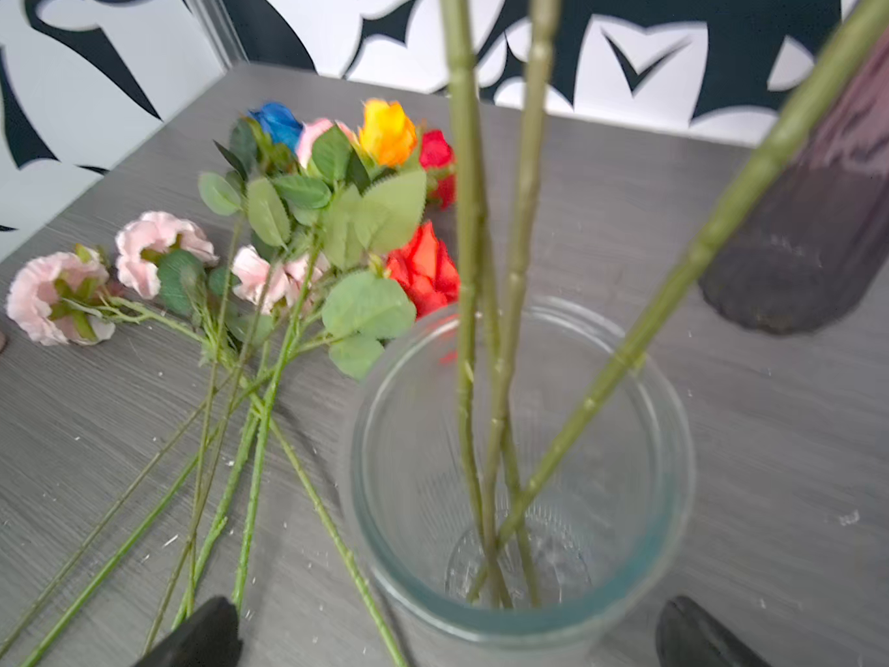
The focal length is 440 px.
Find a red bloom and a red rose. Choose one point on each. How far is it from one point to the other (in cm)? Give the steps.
Red bloom: pixel (420, 266), depth: about 30.0 cm
Red rose: pixel (437, 152), depth: about 36.2 cm
Gap in the image plane: about 10.2 cm
Depth gap = 36.2 - 30.0 = 6.2 cm
Total distance = sqrt(gap in the image plane^2 + depth gap^2) = sqrt(10.2^2 + 6.2^2) = 11.9 cm
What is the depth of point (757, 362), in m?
0.290
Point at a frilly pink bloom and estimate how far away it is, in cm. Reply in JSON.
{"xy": [160, 228], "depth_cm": 37.8}
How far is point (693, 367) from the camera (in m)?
0.295
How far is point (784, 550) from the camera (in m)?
0.235
